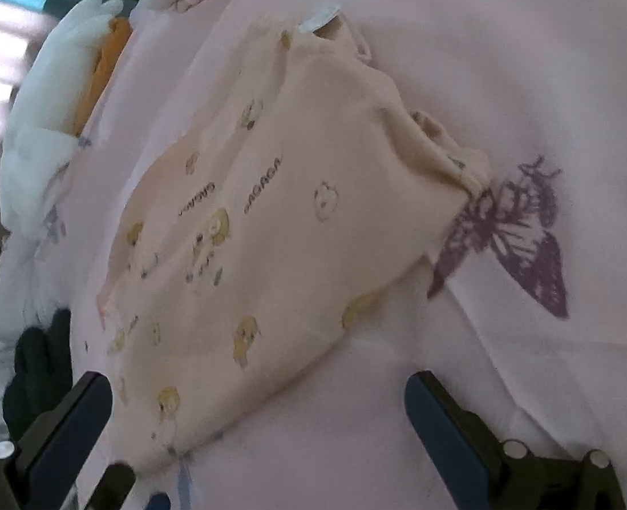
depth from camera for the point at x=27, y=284 ~71.1 cm
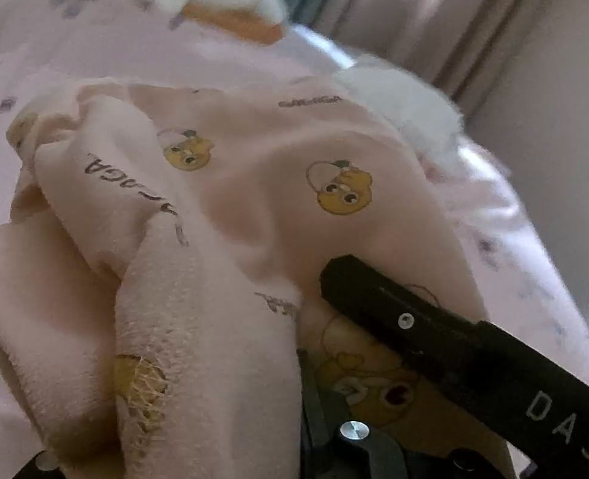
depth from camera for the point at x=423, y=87 ~70.2 cm
